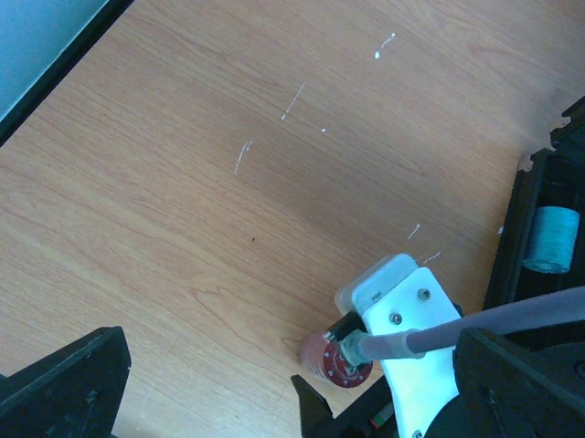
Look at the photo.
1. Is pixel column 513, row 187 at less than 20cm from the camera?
no
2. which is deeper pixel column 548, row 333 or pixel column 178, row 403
Ranking pixel column 548, row 333 and pixel column 178, row 403 by depth, the farther comes out as pixel column 548, row 333.
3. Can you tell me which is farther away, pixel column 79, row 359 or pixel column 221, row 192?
Checking pixel column 79, row 359 against pixel column 221, row 192, the farther from the camera turns out to be pixel column 221, row 192.
